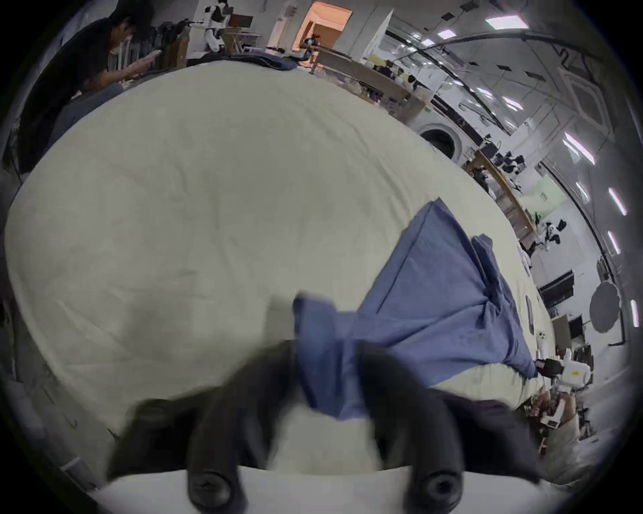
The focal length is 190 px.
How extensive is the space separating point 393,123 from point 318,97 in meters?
0.371

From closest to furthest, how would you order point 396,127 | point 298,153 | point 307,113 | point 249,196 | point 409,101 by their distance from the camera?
point 249,196
point 298,153
point 307,113
point 396,127
point 409,101

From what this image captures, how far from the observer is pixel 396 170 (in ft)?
1.174

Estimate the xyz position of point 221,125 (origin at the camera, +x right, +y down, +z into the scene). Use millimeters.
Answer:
(-149, -196, 214)

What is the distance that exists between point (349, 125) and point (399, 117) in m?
1.357

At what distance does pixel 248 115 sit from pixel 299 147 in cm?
11.9

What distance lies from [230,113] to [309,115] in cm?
16.4

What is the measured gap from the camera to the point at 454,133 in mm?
1042

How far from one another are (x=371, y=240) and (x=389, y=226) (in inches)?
1.92

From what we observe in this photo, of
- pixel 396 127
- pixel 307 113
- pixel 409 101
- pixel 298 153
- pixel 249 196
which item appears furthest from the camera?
pixel 409 101

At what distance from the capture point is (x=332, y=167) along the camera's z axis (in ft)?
0.858

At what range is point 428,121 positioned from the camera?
3.466ft

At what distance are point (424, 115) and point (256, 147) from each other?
4.884ft

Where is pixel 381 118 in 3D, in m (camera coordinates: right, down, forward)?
(0.237, -0.549, 0.597)

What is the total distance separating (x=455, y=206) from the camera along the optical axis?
441 mm

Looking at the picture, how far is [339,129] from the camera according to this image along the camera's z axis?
0.343m

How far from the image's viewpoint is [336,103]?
0.458 meters

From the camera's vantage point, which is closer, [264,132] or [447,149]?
[264,132]

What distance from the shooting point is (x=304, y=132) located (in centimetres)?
28.1

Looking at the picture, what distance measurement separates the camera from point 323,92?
48.2 centimetres

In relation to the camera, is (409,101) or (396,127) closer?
(396,127)

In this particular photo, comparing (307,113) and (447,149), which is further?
(447,149)

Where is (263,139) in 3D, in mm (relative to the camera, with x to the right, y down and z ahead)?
(-84, -170, 232)
